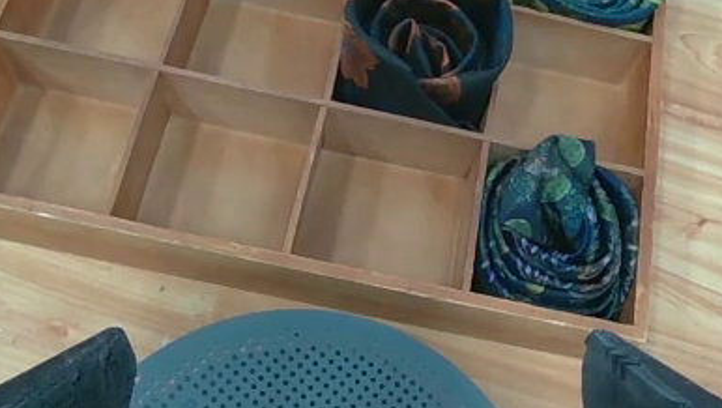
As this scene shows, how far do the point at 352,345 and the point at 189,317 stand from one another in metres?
0.10

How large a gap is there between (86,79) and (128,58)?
32mm

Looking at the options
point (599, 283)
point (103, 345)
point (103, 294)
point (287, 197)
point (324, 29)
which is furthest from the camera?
point (324, 29)

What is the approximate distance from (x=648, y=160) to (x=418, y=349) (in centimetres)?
16.4

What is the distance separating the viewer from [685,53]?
1.638ft

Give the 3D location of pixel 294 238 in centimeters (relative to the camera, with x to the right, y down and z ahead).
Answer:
(-3.1, 1.7, 37.9)

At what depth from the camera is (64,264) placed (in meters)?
0.41

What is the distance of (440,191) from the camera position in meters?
0.44

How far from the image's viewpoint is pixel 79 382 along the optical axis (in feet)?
0.40

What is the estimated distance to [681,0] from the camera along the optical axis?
0.52 m

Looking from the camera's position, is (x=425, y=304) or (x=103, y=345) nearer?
(x=103, y=345)

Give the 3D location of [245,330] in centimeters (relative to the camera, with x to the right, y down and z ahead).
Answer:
(-4.8, 5.3, 33.7)

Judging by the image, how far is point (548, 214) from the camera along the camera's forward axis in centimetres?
37.6

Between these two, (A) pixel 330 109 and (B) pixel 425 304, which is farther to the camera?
(A) pixel 330 109

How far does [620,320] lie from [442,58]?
0.535 ft

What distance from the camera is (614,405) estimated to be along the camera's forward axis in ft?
0.41

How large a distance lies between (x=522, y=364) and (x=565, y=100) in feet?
0.52

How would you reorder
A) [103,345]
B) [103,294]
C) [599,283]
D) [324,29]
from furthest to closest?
[324,29] > [103,294] > [599,283] > [103,345]

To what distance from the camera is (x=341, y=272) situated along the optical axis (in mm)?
370

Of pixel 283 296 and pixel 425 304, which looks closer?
pixel 425 304

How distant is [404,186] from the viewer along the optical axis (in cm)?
44.1

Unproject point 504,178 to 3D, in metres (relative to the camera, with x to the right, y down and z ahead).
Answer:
(0.070, -0.012, 0.390)

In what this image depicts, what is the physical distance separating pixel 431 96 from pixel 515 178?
0.06 m
